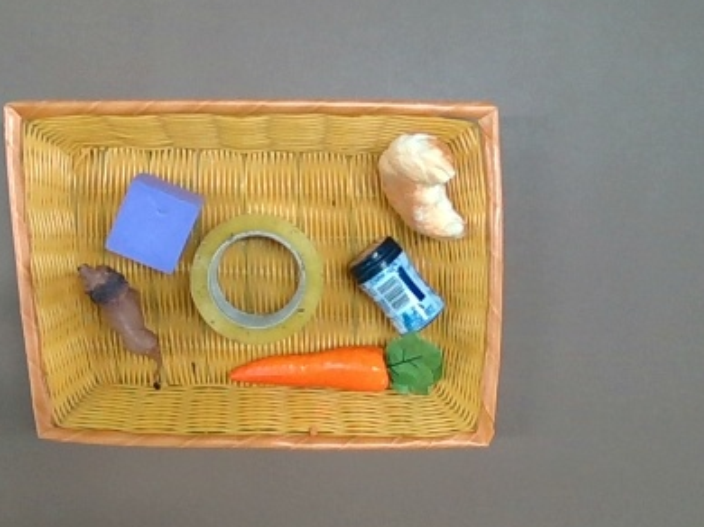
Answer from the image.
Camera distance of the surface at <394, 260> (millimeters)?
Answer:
596 mm.
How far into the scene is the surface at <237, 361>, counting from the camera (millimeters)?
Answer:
Approximately 636 mm.
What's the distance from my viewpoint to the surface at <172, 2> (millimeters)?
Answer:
Roughly 603 mm.
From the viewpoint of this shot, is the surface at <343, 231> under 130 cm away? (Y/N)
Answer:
Y
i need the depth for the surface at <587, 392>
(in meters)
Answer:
I'd say 0.668 m.
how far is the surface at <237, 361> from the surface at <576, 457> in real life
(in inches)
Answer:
Straight line: 13.2 in.
